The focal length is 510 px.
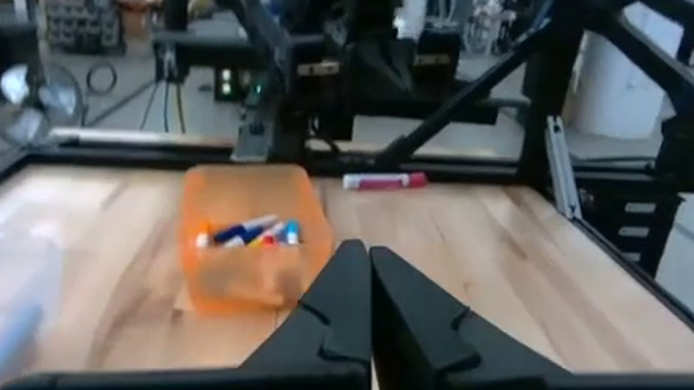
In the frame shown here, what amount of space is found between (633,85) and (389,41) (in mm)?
3382

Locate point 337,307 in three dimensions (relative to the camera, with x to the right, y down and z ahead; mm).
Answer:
(-2, 17, 76)

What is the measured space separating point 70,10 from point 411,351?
4.470m

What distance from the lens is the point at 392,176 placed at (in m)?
0.750

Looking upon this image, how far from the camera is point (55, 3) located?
3.703 m

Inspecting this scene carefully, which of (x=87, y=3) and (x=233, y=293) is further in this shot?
(x=87, y=3)

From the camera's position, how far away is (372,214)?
0.665 meters

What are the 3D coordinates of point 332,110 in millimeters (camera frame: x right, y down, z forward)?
(-16, -93, 558)

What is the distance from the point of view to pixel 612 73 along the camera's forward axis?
3360 millimetres

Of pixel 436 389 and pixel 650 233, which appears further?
pixel 650 233

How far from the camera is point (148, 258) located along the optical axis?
20.29 inches

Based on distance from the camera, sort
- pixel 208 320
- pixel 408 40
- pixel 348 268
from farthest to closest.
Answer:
pixel 408 40 → pixel 208 320 → pixel 348 268

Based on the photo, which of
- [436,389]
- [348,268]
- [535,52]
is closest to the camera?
[436,389]

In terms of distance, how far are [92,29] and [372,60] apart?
4.004 metres

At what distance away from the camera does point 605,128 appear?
347.0 cm

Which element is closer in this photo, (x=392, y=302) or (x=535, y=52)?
(x=392, y=302)

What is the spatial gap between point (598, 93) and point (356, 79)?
3355mm

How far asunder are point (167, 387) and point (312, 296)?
1.78 inches

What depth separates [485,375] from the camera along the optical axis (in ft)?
0.191

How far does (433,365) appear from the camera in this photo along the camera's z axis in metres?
0.063

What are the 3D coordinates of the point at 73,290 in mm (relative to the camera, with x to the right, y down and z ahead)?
(-249, 87, 454)

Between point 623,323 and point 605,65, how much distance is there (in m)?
3.354

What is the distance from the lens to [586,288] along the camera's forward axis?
544mm
